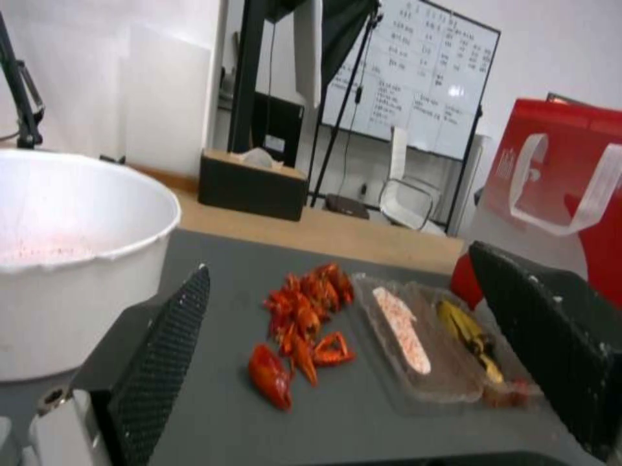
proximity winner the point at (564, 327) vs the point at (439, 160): The point at (564, 327)
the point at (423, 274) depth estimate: 2.2 feet
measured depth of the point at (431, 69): 8.6 feet
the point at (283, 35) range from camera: 8.2 feet
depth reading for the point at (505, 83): 9.6 feet
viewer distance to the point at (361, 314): 1.5 feet
